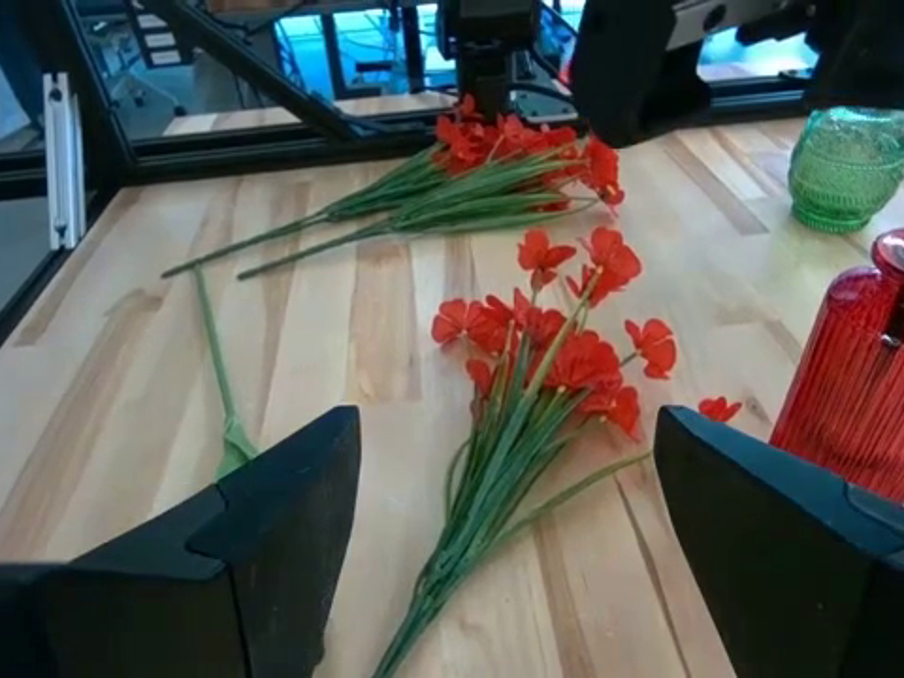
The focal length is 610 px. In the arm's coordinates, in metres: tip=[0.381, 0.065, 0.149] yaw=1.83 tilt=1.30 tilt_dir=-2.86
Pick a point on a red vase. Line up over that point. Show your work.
Red vase: at (893, 368)
Where the gripper would land: below the image
Gap right in the image ~ 0.121 m
Gap up in the image ~ 0.071 m
Image right, in the arm's axes = (cos(yaw), sin(yaw)) = (cos(1.83), sin(1.83)) = (-0.256, 0.967)
Image up, in the arm's axes = (-sin(yaw), cos(yaw)) = (-0.967, -0.256)
Move = gap right * image right + gap up * image up = 0.121 * (-0.256, 0.967) + 0.071 * (-0.967, -0.256) = (-0.100, 0.099) m
Goal = tip + move = (0.381, 0.065) + (-0.100, 0.099) = (0.281, 0.164) m
Length of the move = sqrt((-0.100)**2 + 0.099**2) = 0.141 m
Lined up before moving (within 0.02 m)? 0.141 >= 0.02, so no
